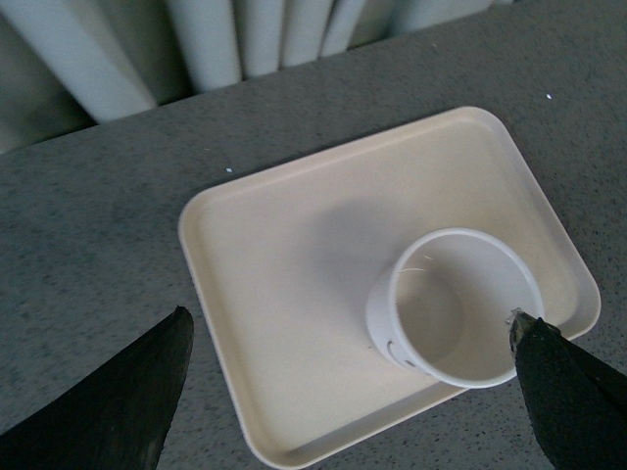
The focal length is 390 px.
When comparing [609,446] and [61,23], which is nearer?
[609,446]

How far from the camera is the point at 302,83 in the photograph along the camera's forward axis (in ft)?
1.23

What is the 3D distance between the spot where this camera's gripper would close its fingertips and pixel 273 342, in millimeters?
204

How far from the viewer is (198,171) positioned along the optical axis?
13.25 inches

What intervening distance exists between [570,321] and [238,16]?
0.36 meters

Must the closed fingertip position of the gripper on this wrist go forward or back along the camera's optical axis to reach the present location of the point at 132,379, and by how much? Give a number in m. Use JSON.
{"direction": "back", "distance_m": 0.029}

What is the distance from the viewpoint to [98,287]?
0.983ft

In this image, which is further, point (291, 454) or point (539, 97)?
point (539, 97)

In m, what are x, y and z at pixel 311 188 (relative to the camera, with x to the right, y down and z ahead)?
(-0.002, -0.045, 0.337)

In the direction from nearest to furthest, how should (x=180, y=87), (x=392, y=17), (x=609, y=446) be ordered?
(x=609, y=446)
(x=180, y=87)
(x=392, y=17)

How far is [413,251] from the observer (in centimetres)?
23.2

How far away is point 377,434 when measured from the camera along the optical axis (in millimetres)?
279

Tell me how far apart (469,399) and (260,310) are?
0.560 feet

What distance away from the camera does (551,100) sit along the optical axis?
1.271 ft

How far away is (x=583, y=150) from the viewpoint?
370 millimetres

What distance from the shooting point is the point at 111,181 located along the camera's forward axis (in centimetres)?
32.9

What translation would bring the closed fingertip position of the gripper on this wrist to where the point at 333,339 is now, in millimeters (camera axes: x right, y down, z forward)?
(7, 53, 196)

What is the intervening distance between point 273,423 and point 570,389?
235 millimetres

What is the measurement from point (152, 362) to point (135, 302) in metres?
0.24

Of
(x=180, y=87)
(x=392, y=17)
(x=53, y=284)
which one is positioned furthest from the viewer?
(x=392, y=17)

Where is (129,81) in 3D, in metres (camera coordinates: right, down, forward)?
(-0.149, -0.130, 0.315)

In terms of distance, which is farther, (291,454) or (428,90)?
(428,90)

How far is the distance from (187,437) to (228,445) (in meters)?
0.03

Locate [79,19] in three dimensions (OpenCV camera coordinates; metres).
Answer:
(-0.147, -0.140, 0.244)

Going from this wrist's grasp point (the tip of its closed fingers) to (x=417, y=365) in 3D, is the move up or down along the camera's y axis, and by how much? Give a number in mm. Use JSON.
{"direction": "down", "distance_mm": 47}

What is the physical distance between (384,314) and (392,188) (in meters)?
0.14

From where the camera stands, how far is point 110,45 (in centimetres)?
27.7
